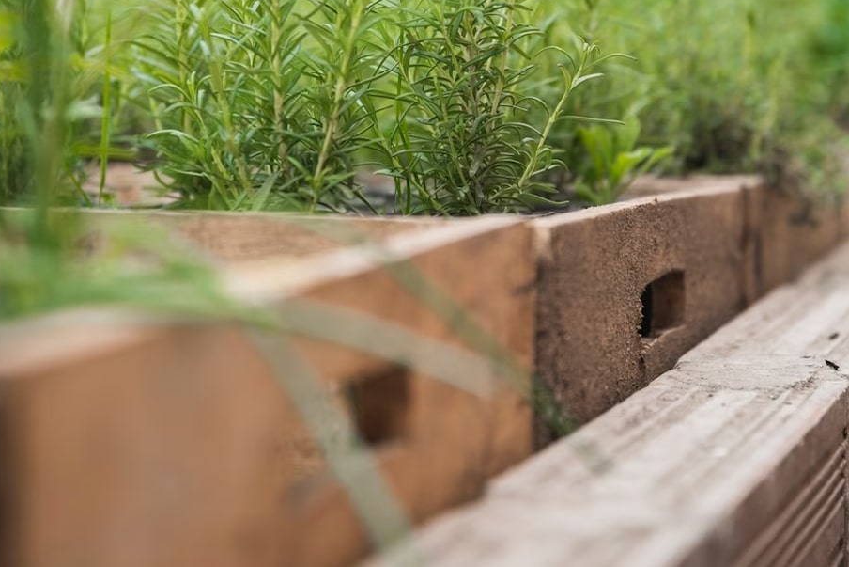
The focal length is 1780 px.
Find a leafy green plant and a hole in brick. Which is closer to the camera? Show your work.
Leafy green plant: at (358, 35), depth ≈ 97.8 cm
Hole in brick: at (379, 405), depth ≈ 83.1 cm
Comparison: 83.1 < 97.8
Closer to the camera: hole in brick
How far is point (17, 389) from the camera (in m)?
0.646
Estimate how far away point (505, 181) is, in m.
1.030
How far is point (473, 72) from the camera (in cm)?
99.4
